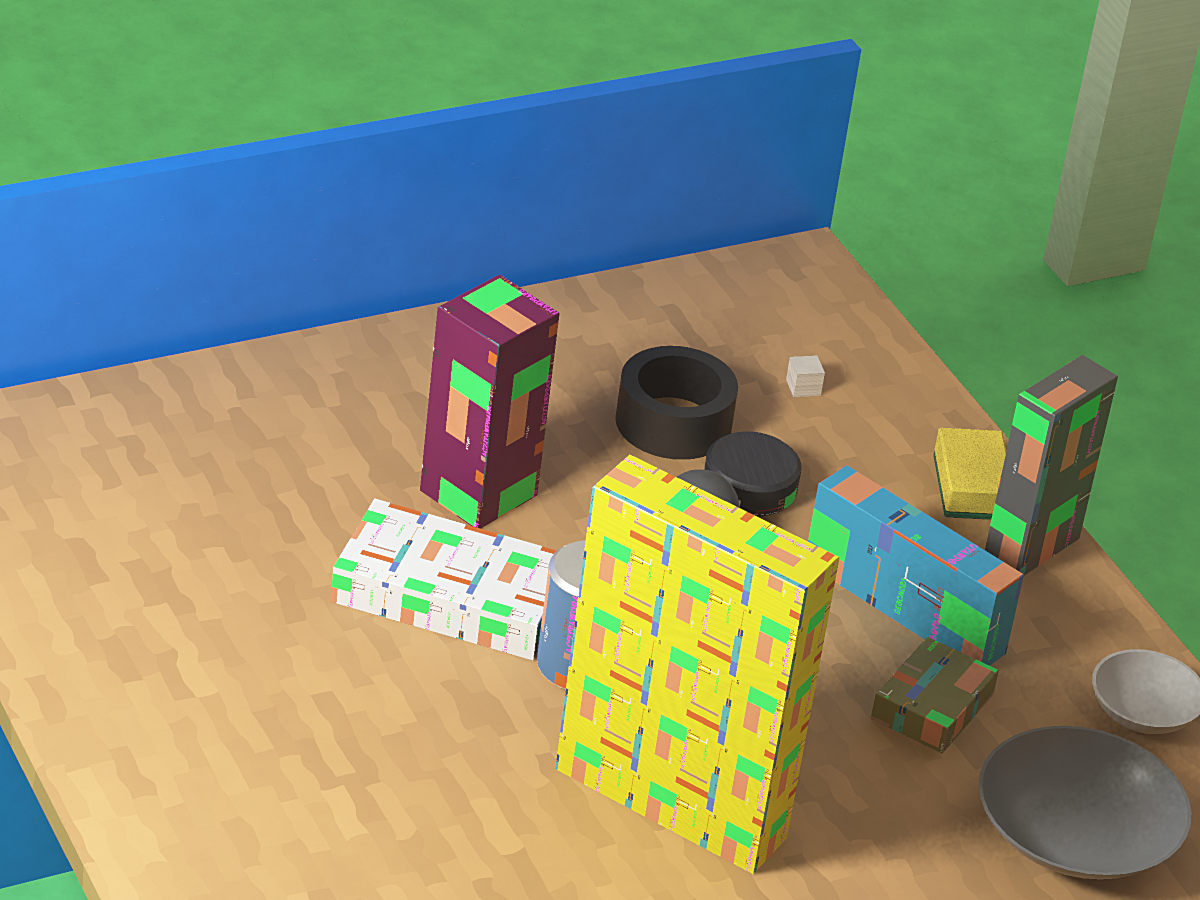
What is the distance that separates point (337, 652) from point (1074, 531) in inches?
26.65

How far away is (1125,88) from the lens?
4.616 meters

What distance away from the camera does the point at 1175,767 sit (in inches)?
123.37

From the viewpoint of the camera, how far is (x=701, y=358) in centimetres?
343.0

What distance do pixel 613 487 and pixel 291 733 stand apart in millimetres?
375

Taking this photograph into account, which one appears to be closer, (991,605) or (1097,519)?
(991,605)

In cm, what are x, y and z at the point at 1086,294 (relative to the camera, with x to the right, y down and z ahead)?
(61.6, -19.7, 478.6)

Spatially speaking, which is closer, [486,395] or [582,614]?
[582,614]

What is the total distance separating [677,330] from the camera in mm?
3542

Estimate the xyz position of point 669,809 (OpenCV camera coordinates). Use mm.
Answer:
(55, 285, 2999)

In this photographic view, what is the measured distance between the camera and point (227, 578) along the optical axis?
3.195 meters

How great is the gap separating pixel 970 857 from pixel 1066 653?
0.916ft

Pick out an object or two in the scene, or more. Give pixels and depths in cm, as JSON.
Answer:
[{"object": "bowl", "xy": [1147, 691], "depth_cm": 319.9}]

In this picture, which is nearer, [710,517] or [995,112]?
[710,517]

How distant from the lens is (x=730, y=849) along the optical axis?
2982mm

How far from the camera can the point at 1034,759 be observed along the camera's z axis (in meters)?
3.093

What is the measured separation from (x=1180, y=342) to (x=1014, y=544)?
149.9 cm

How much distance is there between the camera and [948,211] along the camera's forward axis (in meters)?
4.901
